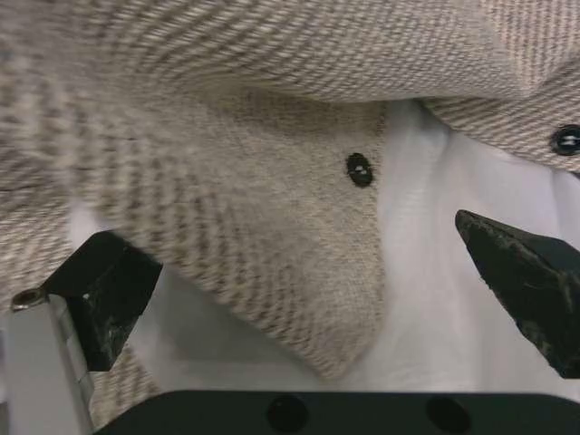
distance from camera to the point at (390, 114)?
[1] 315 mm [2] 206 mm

2

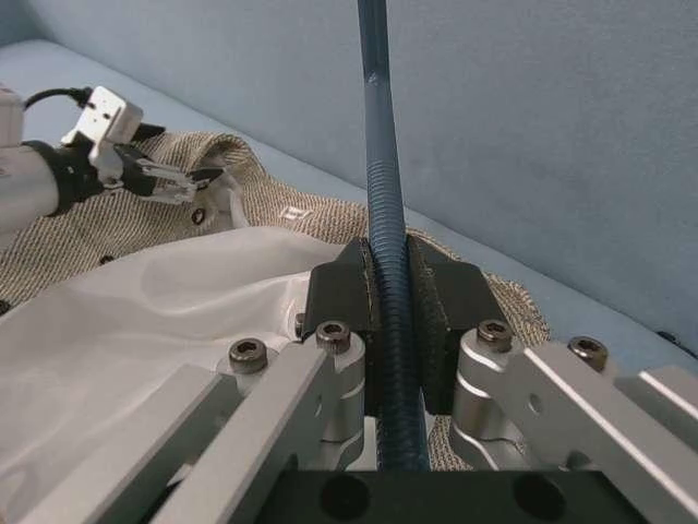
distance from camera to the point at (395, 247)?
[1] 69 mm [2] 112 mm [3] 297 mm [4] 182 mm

4

